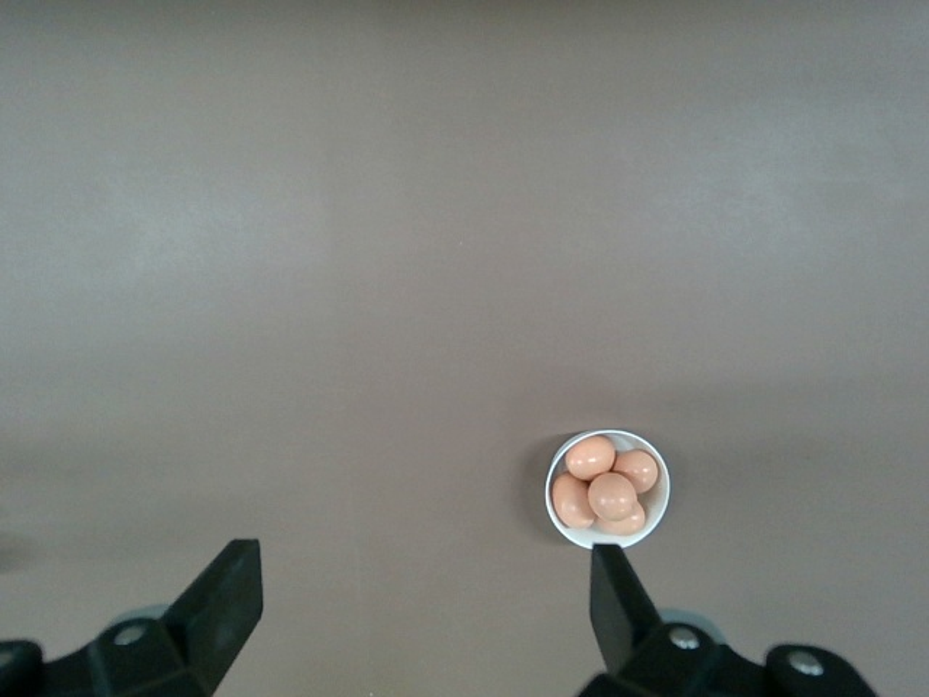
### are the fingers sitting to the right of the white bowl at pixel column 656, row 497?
no

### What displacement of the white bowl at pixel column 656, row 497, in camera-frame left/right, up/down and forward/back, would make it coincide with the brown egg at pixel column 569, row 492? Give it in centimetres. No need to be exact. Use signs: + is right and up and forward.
[-9, 1, -1]

